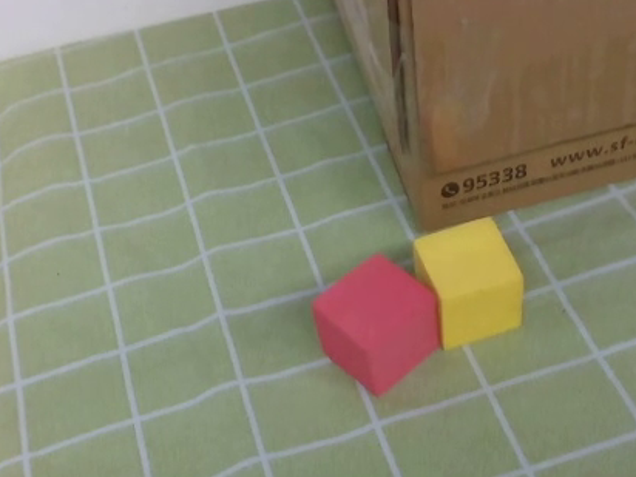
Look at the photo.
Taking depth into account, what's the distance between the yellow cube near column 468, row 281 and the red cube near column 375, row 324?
0.045 metres
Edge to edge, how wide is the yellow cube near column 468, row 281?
0.038 metres
